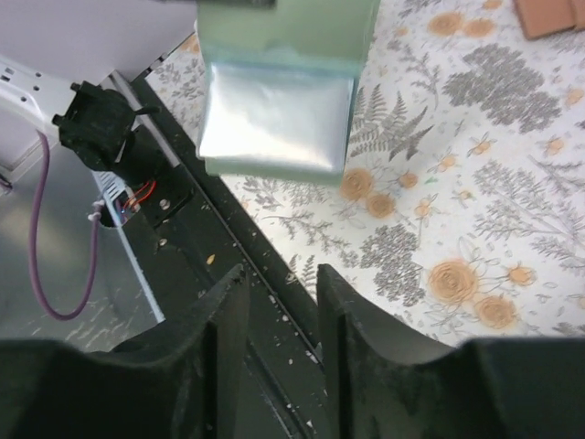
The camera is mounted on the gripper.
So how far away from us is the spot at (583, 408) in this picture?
I'd estimate 3 centimeters.
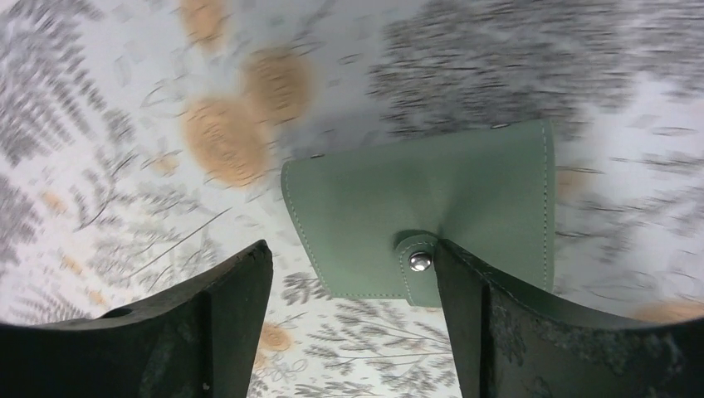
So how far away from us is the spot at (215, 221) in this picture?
I'd estimate 20 centimeters.
